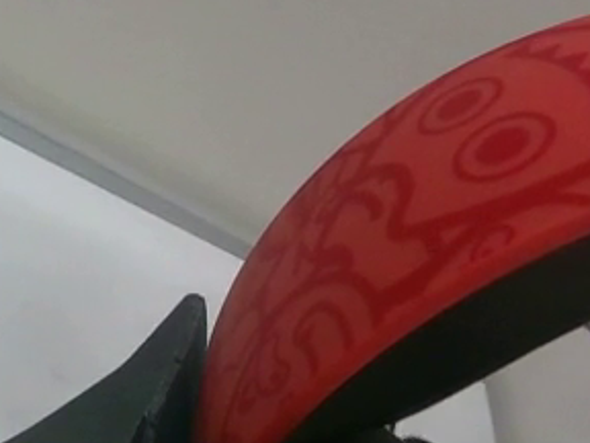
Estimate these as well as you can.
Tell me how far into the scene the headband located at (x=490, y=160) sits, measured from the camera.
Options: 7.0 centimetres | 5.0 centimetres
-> 7.0 centimetres
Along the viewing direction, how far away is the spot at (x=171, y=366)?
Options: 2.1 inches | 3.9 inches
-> 3.9 inches
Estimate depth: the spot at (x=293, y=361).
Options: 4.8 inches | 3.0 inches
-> 3.0 inches
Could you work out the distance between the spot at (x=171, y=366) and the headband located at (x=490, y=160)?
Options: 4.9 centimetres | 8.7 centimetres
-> 4.9 centimetres
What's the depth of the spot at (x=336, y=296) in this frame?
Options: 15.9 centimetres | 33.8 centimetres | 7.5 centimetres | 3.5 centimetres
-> 7.5 centimetres
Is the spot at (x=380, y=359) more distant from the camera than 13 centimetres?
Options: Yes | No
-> No
